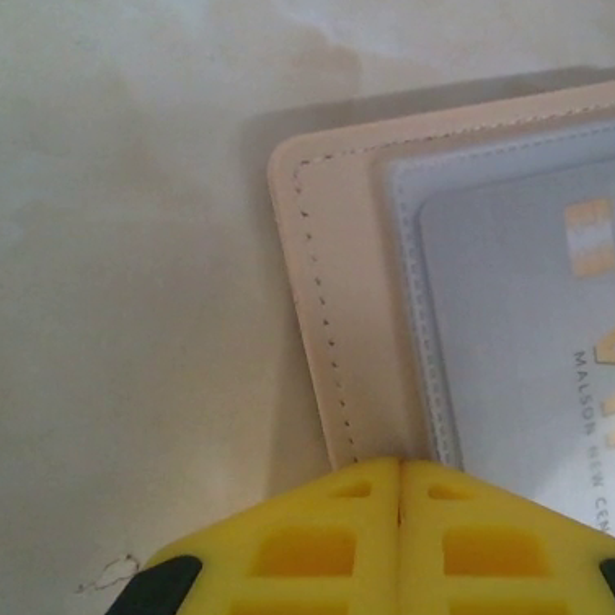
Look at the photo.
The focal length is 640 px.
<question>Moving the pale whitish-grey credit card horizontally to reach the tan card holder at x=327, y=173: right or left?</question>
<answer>Left.</answer>
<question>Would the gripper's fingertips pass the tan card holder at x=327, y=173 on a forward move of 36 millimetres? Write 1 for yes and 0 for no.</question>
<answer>1</answer>
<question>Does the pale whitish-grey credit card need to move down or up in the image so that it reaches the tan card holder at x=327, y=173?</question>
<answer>Up.</answer>
